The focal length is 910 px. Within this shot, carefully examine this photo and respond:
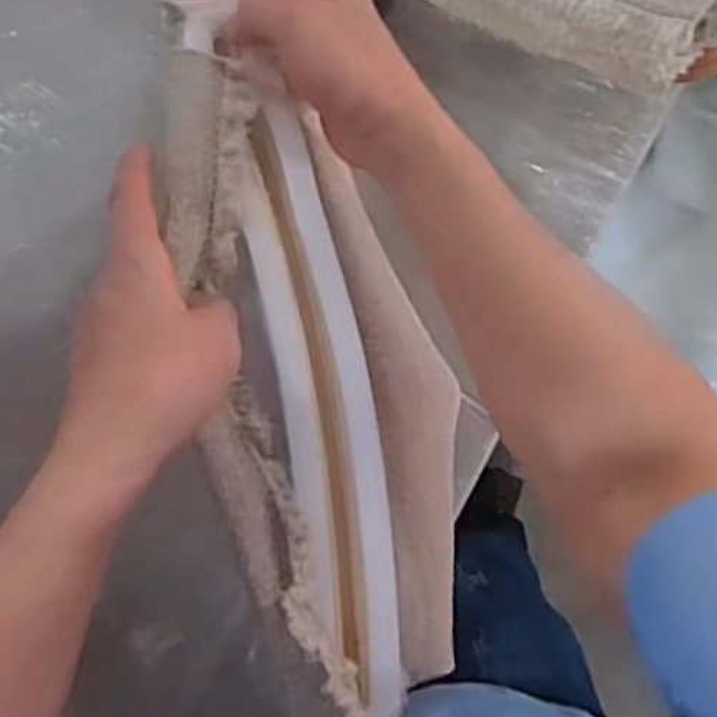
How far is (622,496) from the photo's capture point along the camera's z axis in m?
0.423

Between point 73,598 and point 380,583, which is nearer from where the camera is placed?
point 73,598

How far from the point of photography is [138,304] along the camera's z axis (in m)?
0.431

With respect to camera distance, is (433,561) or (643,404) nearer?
(643,404)

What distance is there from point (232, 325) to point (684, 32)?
0.346 metres

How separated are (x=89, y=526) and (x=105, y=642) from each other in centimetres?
29.1

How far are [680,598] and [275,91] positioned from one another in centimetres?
32.8

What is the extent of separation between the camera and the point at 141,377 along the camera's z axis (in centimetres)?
42.1

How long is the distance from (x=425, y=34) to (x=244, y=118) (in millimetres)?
274

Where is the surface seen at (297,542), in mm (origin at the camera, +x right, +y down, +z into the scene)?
(-30, 92, 467)

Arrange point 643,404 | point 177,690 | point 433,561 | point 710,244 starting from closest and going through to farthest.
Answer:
point 643,404, point 433,561, point 177,690, point 710,244

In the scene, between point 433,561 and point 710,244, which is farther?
point 710,244

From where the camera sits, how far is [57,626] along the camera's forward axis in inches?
15.79

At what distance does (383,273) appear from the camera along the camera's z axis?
0.558 m

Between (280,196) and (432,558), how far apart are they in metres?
0.223

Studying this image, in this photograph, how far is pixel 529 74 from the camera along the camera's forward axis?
2.300ft

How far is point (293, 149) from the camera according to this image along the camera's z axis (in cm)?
49.3

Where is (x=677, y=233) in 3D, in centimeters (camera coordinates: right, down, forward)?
(30.7, -12.0, 85.0)

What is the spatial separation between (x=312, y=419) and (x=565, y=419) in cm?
13.6

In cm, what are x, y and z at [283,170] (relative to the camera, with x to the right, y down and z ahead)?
(-4.0, -10.2, 49.3)

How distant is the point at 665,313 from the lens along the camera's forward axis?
0.856 metres

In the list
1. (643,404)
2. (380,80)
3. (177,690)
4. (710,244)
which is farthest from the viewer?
(710,244)

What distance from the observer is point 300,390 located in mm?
486
